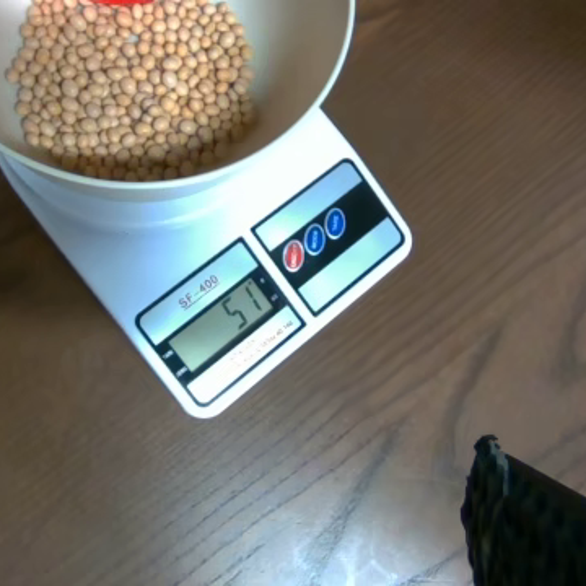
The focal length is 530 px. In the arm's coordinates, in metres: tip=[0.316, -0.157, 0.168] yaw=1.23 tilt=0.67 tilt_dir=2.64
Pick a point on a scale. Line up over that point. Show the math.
Scale: pixel (256, 318)
Where the gripper would land: (174, 430)
Error right in the image ≈ 0.039 m
Error up in the image ≈ 0.055 m
Image right, in the arm's axes = (cos(yaw), sin(yaw)) = (cos(1.23), sin(1.23)) = (0.334, 0.942)
Image up, in the arm's axes = (-sin(yaw), cos(yaw)) = (-0.942, 0.334)
Move = error right × image right + error up × image up = 0.039 × (0.334, 0.942) + 0.055 × (-0.942, 0.334) = (-0.039, 0.055) m
New position = tip + move = (0.316, -0.157) + (-0.039, 0.055) = (0.277, -0.102) m
Length of the move = √((-0.039)² + 0.055²) = 0.067 m
Lined up before moving (within 0.02 m)? 0.067 ≥ 0.02, so no
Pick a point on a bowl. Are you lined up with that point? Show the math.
Bowl: pixel (306, 65)
Where the gripper would land: (174, 430)
Error right in the image ≈ 0.047 m
Error up in the image ≈ 0.151 m
Image right, in the arm's axes = (cos(yaw), sin(yaw)) = (cos(1.23), sin(1.23)) = (0.334, 0.942)
Image up, in the arm's axes = (-sin(yaw), cos(yaw)) = (-0.942, 0.334)
Move = error right × image right + error up × image up = 0.047 × (0.334, 0.942) + 0.151 × (-0.942, 0.334) = (-0.127, 0.095) m
New position = tip + move = (0.316, -0.157) + (-0.127, 0.095) = (0.189, -0.062) m
Length of the move = √((-0.127)² + 0.095²) = 0.159 m
Lined up (within 0.02 m)? 0.159 ≥ 0.02, so no
